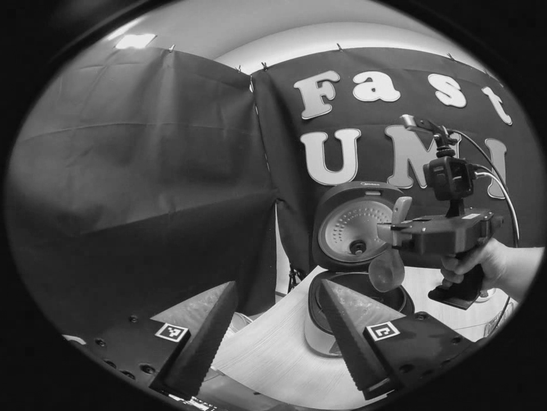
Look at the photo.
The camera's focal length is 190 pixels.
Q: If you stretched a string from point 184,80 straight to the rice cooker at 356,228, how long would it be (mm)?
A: Approx. 1021 mm.
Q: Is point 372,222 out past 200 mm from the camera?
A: Yes.
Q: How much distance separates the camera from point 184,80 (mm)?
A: Approx. 614 mm.
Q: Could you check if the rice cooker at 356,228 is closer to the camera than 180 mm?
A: No.
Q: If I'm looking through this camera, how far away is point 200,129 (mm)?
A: Approx. 721 mm.
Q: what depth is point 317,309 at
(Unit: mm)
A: Approx. 318 mm.
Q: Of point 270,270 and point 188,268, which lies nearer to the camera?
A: Point 188,268.
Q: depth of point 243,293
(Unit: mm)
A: Approx. 983 mm.
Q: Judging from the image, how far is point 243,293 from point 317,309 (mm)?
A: Approx. 807 mm.
